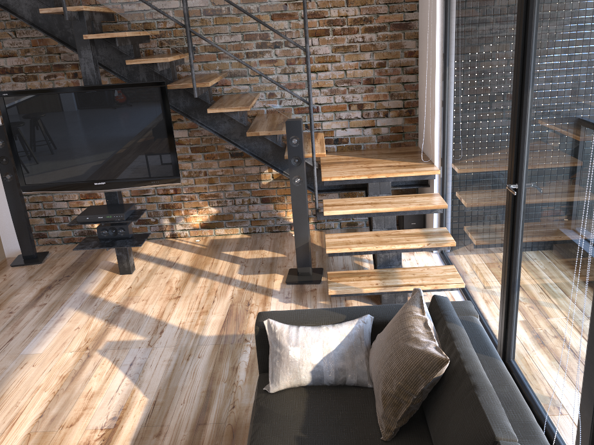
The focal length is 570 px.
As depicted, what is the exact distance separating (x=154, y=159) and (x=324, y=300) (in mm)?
1609

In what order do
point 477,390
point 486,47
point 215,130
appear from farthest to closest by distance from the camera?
point 215,130 → point 486,47 → point 477,390

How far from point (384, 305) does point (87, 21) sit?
2977 millimetres

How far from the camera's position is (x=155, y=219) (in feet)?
17.6

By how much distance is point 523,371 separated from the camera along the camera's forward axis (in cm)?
287

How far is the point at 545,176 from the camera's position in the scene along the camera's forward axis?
2.46 m

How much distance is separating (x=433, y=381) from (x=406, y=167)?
2594mm

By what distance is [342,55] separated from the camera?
483cm

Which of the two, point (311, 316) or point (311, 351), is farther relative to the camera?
point (311, 316)

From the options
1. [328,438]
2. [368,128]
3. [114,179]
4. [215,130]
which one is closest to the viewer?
[328,438]

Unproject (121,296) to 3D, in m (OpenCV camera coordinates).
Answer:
(-1.31, 0.55, 4.27)

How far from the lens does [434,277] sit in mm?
3767

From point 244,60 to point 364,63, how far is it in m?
1.33

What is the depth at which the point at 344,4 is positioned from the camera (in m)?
4.70

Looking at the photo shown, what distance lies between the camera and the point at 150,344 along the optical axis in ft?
11.7

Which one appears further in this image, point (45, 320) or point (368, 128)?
point (368, 128)

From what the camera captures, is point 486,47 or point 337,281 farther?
point 337,281

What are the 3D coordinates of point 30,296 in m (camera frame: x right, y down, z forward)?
(-2.03, 0.57, 4.37)

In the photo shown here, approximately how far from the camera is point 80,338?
12.1 feet

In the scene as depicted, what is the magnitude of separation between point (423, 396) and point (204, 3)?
2.94m

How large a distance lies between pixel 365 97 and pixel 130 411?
3218mm

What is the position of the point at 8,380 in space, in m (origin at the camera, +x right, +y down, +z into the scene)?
(-1.67, 0.91, 3.30)

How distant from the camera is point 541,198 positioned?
8.26 ft
